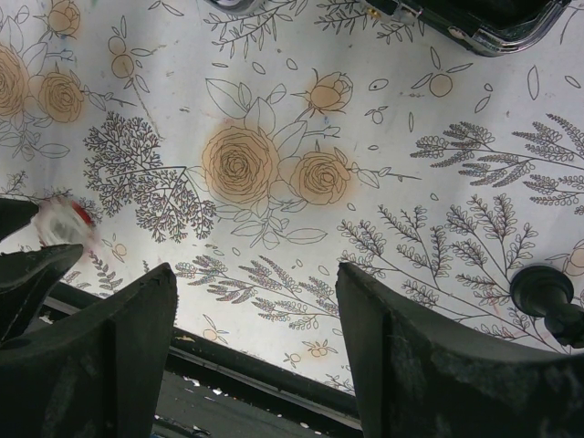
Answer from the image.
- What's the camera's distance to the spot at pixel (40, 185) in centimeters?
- Roughly 22.3 centimetres.
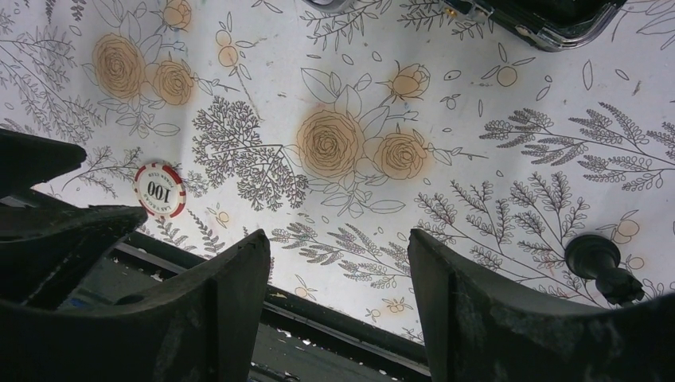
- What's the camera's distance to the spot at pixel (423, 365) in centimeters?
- Roughly 23.3 centimetres.
